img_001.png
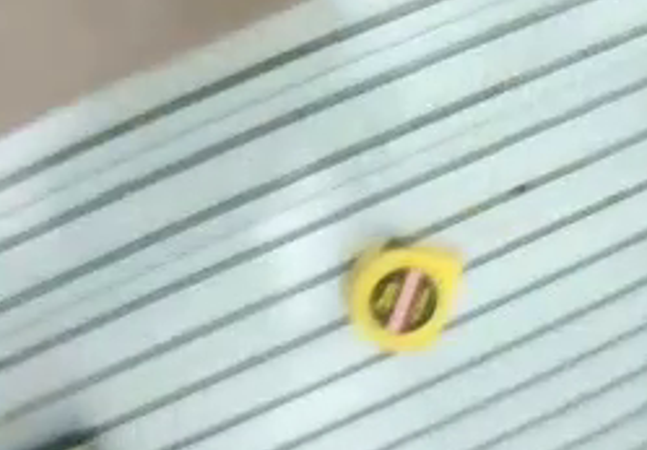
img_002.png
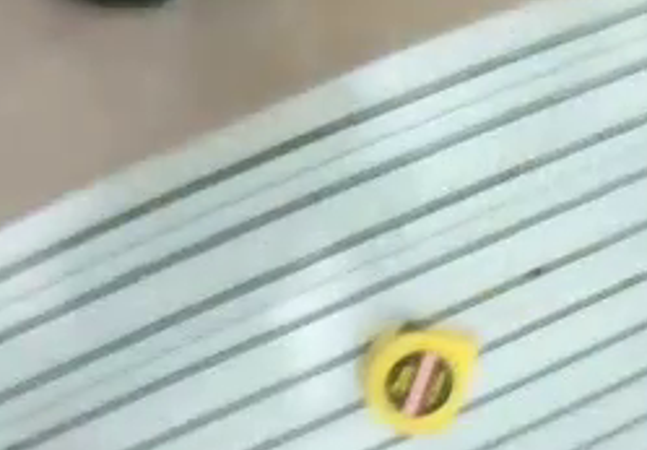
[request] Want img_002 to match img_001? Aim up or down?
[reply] Down.
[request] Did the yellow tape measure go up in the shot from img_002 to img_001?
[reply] Yes.
